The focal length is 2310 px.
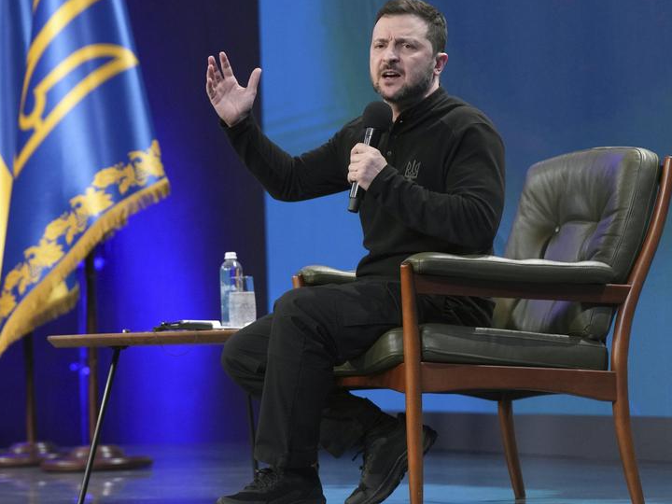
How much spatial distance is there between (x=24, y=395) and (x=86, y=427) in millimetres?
370

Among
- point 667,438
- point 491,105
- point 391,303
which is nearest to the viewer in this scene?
point 391,303

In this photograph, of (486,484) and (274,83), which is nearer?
(486,484)

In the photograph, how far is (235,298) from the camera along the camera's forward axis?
6877 millimetres

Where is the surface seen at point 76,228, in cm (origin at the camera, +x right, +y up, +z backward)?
(-101, 9, -899)

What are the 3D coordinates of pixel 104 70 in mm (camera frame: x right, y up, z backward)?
(-943, 738, -9375)

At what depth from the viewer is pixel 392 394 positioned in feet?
35.3

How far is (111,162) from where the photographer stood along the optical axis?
9157mm

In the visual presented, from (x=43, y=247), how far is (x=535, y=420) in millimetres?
2063

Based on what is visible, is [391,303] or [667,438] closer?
[391,303]

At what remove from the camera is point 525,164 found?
30.5ft

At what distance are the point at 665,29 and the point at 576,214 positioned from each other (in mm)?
2573

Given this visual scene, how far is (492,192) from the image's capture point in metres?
5.04

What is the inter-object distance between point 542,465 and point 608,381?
3.00 meters

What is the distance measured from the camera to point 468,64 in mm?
9815

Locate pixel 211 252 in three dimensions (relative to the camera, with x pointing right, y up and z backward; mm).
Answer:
(-646, -2, -11972)

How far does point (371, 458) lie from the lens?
5.14 m

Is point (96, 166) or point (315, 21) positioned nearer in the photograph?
point (96, 166)

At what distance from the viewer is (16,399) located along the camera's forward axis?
11741mm

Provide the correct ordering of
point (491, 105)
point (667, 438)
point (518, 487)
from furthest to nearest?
1. point (491, 105)
2. point (667, 438)
3. point (518, 487)

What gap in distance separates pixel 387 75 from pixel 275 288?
6494mm

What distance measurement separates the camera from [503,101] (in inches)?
374

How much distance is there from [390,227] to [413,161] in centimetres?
16
